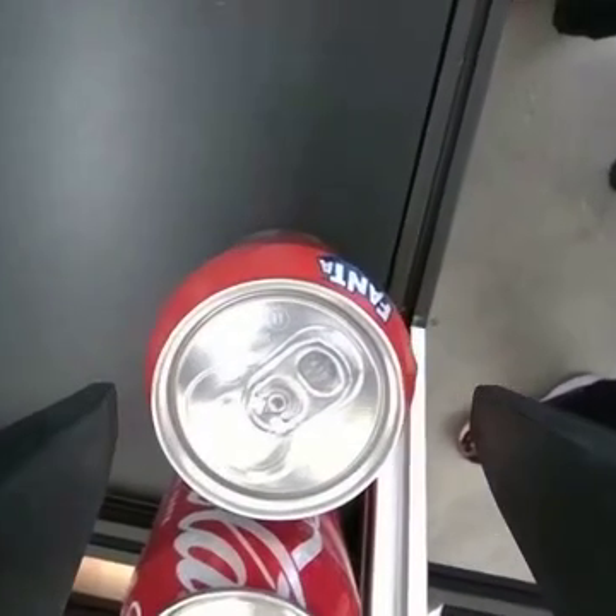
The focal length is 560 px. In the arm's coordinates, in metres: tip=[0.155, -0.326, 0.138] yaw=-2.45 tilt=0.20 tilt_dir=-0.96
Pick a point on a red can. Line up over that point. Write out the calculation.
Red can: pixel (276, 397)
Where the gripper would land: (291, 399)
Gap right in the picture ~ -0.003 m
Gap up in the picture ~ 0.001 m
Picture right, in the arm's axes = (cos(yaw), sin(yaw)) = (cos(-2.45), sin(-2.45)) = (-0.770, -0.638)
Picture up, in the arm's axes = (-sin(yaw), cos(yaw)) = (0.638, -0.770)
Move = gap right * picture right + gap up * picture up = -0.003 * (-0.770, -0.638) + 0.001 * (0.638, -0.770) = (0.003, 0.001) m
New position = tip + move = (0.155, -0.326) + (0.003, 0.001) = (0.158, -0.325) m
Length of the move = sqrt(0.003**2 + 0.001**2) = 0.003 m
Lined up already (within 0.02 m)? 0.003 < 0.02, so yes
